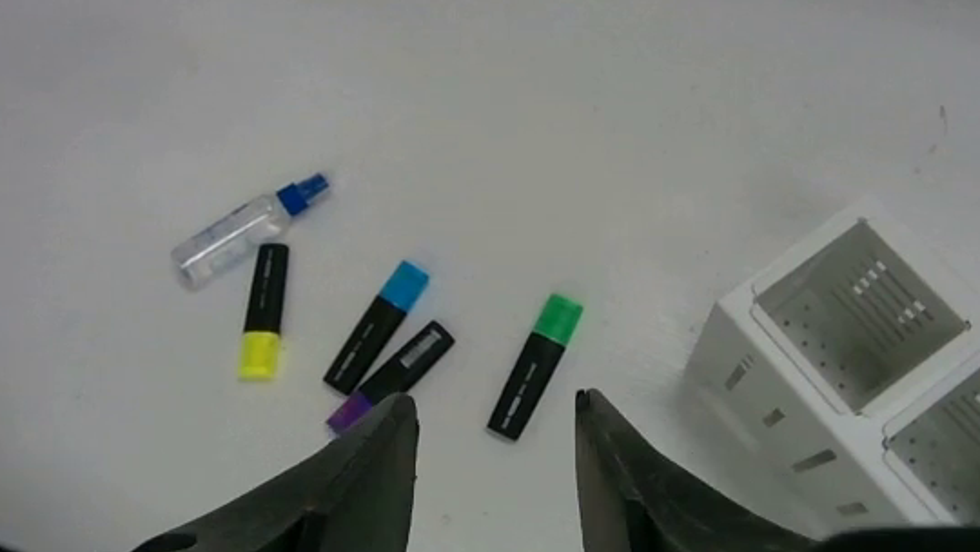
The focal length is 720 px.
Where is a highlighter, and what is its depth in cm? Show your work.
Position in the image: (265, 304)
Opposite edges: (256, 379), (275, 244)
Apparent size = √((275 - 256)² + (379 - 244)²) = 136 px
Actual size ≈ 10.3 cm
Depth = focal length · actual size / apparent size = 720 · 10.3 / 136 = 54.5 cm
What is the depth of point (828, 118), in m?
0.532
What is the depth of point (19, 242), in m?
0.580
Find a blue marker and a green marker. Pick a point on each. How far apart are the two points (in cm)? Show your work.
Blue marker: at (405, 285), depth ≈ 51.3 cm
Green marker: at (559, 318), depth ≈ 49.4 cm
Offset in the image plane ≈ 11.1 cm
Depth offset = 51.3 - 49.4 = 1.9 cm
Distance = √(offset in the image plane² + depth offset²) = √(11.1² + 1.9²) = 11.3 cm
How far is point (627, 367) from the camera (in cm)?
49.1
